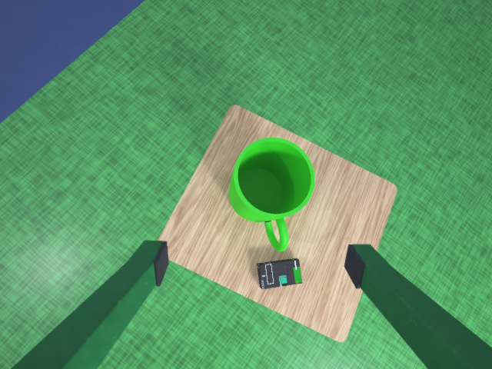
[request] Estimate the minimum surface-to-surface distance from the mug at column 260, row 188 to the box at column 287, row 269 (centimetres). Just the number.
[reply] 3.0
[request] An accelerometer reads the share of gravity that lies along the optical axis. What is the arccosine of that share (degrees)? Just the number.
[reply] 13
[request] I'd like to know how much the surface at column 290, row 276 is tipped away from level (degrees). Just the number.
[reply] 0
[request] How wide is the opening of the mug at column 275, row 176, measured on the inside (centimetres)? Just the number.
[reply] 8.2
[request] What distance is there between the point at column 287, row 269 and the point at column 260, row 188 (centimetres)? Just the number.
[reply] 12.3
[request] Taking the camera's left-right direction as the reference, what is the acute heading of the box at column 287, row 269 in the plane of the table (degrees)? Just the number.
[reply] 7
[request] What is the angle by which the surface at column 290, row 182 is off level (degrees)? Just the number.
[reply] 89
